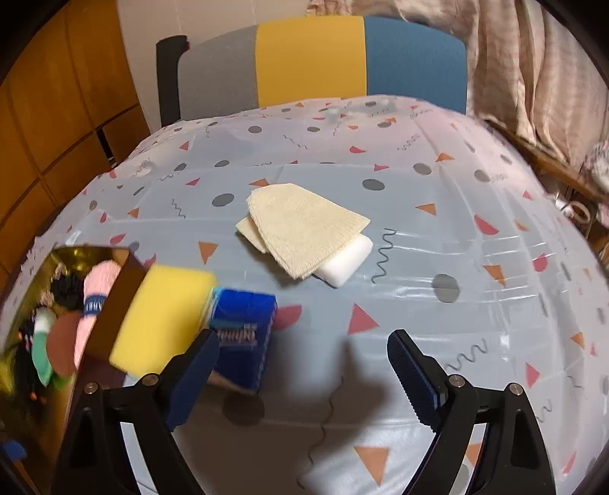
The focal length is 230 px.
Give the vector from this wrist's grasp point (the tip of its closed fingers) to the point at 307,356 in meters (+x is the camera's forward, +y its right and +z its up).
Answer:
(0.033, 0.002, -0.030)

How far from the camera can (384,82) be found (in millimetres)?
556

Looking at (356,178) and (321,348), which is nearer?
(321,348)

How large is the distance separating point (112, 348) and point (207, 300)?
0.319 feet

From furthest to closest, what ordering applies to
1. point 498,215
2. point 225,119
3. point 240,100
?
1. point 240,100
2. point 225,119
3. point 498,215

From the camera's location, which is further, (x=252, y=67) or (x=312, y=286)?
(x=252, y=67)

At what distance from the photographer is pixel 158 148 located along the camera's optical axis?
1.428 feet

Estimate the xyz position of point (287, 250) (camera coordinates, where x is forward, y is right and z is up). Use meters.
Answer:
(0.177, -0.011, 0.011)

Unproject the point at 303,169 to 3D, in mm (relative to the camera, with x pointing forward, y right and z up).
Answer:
(323, 2, 140)

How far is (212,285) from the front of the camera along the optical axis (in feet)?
0.578

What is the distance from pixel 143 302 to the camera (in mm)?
159

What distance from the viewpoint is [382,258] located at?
21.4cm

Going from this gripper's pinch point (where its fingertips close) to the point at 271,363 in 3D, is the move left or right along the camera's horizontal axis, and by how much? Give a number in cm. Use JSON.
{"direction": "left", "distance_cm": 2.4}

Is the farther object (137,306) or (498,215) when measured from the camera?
(498,215)

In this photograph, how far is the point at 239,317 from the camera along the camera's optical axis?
15.8cm

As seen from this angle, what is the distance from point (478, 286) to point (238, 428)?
0.241 m

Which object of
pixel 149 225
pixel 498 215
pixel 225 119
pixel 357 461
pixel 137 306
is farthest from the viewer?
pixel 225 119

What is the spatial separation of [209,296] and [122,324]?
8.4cm

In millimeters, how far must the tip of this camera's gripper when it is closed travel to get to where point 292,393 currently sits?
54

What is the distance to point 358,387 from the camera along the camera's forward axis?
0.478 feet

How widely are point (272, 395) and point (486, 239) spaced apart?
27.4cm

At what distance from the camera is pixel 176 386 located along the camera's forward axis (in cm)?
6.5

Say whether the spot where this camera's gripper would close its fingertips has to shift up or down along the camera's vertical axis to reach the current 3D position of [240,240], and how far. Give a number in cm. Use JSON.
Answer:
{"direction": "up", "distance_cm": 6.3}

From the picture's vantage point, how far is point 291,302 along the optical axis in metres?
0.191

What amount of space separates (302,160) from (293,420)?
372mm

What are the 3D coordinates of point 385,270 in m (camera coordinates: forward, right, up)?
(0.206, 0.076, -0.004)

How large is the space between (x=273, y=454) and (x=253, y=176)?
1.089ft
